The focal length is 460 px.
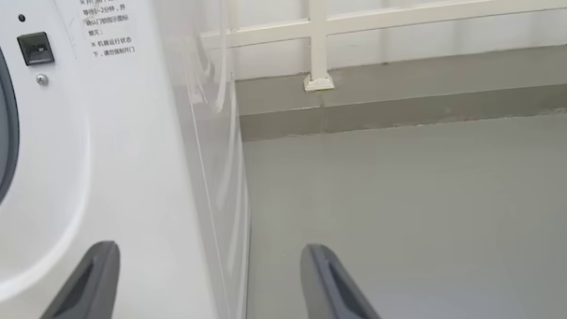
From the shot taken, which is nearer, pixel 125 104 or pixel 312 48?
pixel 125 104

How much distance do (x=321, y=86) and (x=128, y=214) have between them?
844mm

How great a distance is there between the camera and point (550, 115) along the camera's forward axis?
1.080m

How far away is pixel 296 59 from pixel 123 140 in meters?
0.899

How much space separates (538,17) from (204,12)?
99.6 centimetres

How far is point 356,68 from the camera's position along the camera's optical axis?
1.219m

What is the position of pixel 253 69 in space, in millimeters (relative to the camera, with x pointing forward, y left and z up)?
(1179, 77, 229)

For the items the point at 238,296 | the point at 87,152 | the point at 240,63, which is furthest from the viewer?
the point at 240,63

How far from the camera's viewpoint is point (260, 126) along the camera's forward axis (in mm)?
1080

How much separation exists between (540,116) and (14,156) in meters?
1.057

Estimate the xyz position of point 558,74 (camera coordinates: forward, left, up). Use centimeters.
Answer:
(109.2, -58.0, 18.1)

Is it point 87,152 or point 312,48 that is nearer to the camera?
point 87,152

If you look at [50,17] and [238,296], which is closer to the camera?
[50,17]

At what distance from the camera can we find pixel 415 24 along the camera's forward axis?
1.092 m

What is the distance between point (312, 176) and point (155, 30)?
69.6 centimetres

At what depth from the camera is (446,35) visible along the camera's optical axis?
117.9 centimetres

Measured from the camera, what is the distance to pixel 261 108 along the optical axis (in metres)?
1.085

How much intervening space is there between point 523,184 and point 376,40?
0.489 meters

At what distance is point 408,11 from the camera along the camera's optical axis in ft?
3.524

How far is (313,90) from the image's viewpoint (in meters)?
1.138

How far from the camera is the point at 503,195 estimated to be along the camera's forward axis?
852 mm

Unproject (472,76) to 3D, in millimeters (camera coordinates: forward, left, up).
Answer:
(1122, -418, 186)

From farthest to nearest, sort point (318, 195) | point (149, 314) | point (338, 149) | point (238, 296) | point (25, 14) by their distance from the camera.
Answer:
point (338, 149) → point (318, 195) → point (238, 296) → point (149, 314) → point (25, 14)
